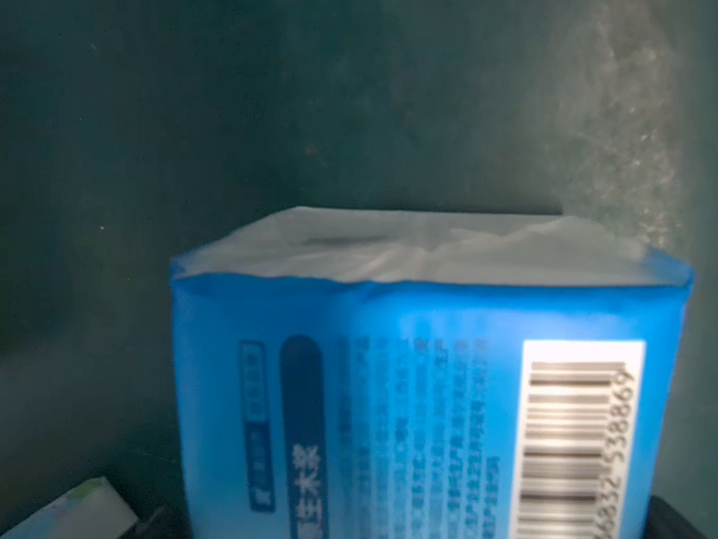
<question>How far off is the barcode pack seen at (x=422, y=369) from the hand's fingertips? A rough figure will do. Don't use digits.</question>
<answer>thirty-eight millimetres</answer>
